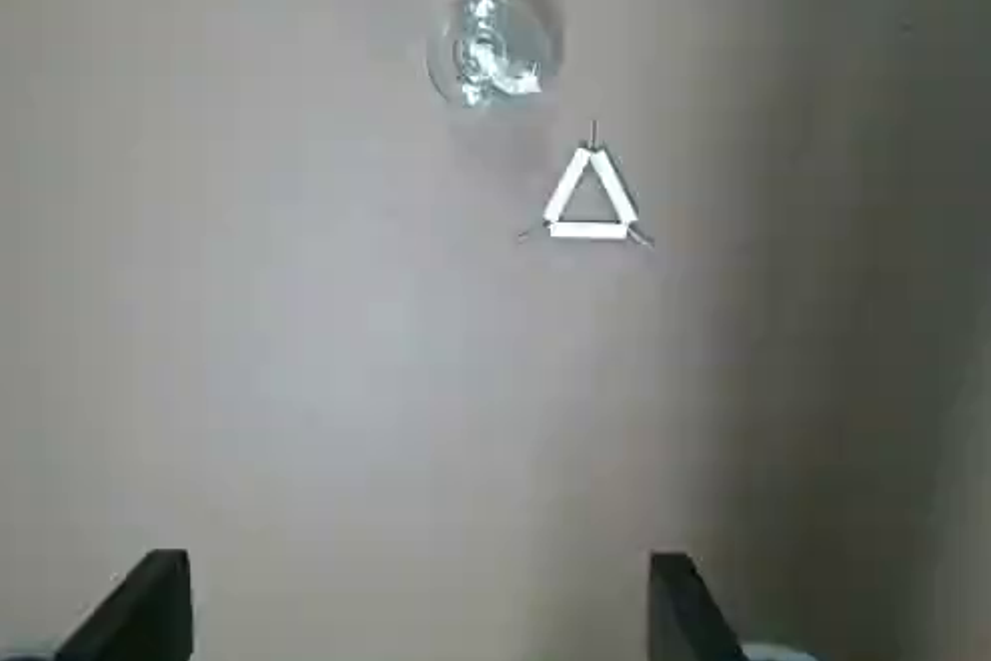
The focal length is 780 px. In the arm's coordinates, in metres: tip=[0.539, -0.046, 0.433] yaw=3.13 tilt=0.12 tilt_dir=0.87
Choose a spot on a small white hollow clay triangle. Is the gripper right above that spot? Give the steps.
Small white hollow clay triangle: pixel (589, 155)
Spot straight below the gripper: (511, 249)
Offset right in the picture ≈ 0.056 m
Offset up in the picture ≈ 0.070 m
Picture right, in the arm's axes = (cos(yaw), sin(yaw)) = (cos(3.13), sin(3.13)) = (-1.000, 0.012)
Picture up, in the arm's axes = (-sin(yaw), cos(yaw)) = (-0.012, -1.000)
Move = offset right × picture right + offset up × picture up = 0.056 × (-1.000, 0.012) + 0.070 × (-0.012, -1.000) = (-0.057, -0.069) m
New position = tip + move = (0.539, -0.046) + (-0.057, -0.069) = (0.482, -0.115) m
Distance to move = √((-0.057)² + (-0.069)²) = 0.089 m
Lined up (within 0.02 m)? 0.089 ≥ 0.02, so no
